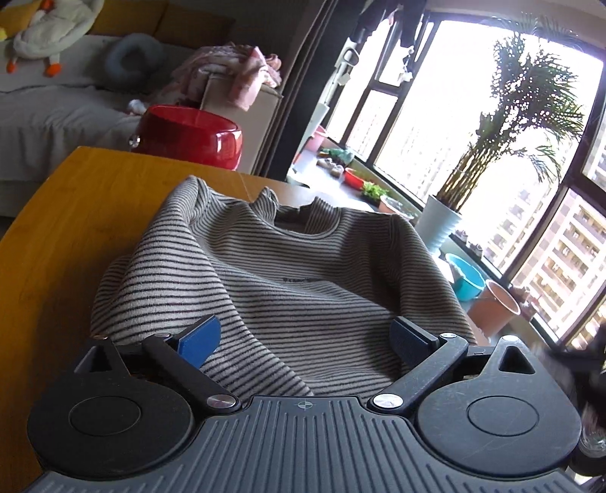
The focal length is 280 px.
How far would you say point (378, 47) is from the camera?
3.09m

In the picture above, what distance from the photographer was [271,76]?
2.869ft

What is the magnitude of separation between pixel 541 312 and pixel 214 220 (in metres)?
2.28

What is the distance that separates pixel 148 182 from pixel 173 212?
17.8 cm

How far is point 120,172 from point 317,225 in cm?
26.0

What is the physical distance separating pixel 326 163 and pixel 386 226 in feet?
9.92

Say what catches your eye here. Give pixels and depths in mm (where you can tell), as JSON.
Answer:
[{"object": "potted palm", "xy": [439, 224], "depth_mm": 1897}, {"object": "wooden table", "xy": [64, 235], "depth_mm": 182}, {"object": "grey sofa", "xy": [42, 114]}, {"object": "red pot", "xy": [189, 135], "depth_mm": 491}]

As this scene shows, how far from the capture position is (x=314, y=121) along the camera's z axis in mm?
1799

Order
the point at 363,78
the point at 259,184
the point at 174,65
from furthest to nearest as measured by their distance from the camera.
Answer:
the point at 363,78 → the point at 174,65 → the point at 259,184

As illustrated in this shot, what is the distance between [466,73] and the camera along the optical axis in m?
2.04

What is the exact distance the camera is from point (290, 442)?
4.6cm

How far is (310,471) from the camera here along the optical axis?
0.132 feet

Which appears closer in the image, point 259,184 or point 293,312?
point 293,312

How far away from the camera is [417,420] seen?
5.0 cm

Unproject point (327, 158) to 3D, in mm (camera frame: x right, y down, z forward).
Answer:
(288, -1117, 3325)

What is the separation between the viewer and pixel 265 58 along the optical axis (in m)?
0.83

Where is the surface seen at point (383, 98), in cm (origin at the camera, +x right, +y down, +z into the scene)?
(99.9, -190.2, 309.8)

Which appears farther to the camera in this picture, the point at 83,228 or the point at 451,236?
the point at 451,236
